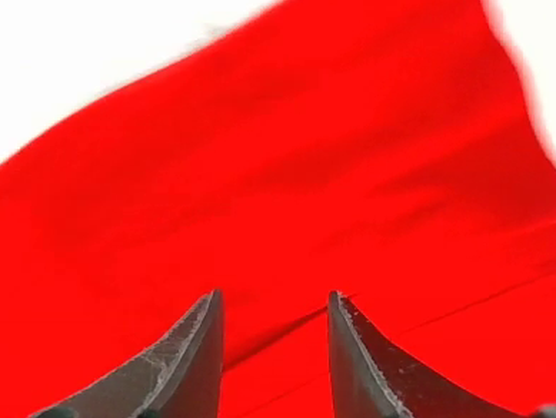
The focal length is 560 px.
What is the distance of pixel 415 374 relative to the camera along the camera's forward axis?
0.298ft

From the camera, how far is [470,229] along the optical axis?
21.5 centimetres

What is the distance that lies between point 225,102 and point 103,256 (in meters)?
0.08

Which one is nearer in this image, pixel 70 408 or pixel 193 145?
pixel 70 408

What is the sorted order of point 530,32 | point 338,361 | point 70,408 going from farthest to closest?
point 530,32 > point 338,361 > point 70,408

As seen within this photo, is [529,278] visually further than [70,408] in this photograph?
Yes

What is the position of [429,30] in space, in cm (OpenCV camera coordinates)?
(5.6, -6.5, 20.8)

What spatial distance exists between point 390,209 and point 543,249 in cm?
6.2

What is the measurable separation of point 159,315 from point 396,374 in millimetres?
152

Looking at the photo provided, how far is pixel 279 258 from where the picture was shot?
22.0 centimetres

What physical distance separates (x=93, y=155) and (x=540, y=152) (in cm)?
17.2

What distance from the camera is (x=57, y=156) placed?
8.63 inches

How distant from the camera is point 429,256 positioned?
217 millimetres

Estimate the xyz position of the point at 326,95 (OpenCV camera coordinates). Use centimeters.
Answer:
(1.8, -4.2, 21.2)

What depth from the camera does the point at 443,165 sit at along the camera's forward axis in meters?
0.21

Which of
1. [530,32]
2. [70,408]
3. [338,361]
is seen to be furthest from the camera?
[530,32]

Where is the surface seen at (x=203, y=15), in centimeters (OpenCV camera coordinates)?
(-2.8, -7.3, 21.4)

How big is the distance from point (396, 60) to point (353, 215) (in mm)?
60

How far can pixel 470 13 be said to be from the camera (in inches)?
8.15

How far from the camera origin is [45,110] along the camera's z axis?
0.22m

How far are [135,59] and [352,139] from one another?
8.9 cm

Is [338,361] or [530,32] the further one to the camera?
[530,32]

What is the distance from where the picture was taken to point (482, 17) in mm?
208
